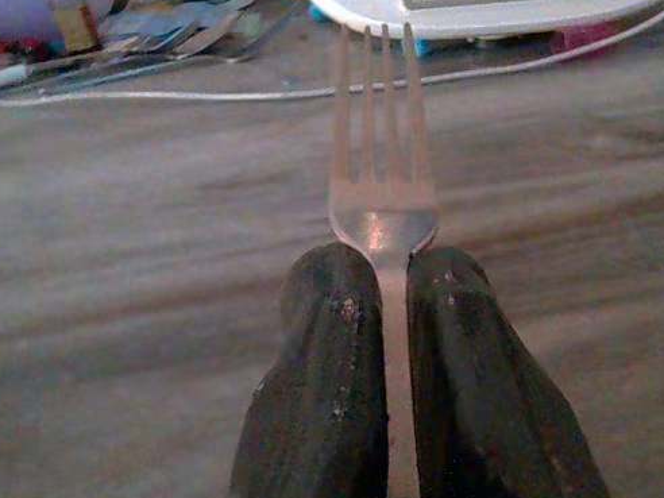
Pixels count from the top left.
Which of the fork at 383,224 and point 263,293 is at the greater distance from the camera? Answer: point 263,293
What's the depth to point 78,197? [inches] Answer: approx. 9.2 inches
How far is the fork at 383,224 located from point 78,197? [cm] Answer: approx. 16.1 centimetres
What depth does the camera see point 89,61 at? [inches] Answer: approx. 15.8 inches
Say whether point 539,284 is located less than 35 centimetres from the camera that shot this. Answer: yes
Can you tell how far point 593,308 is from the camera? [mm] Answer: approx. 148 millimetres
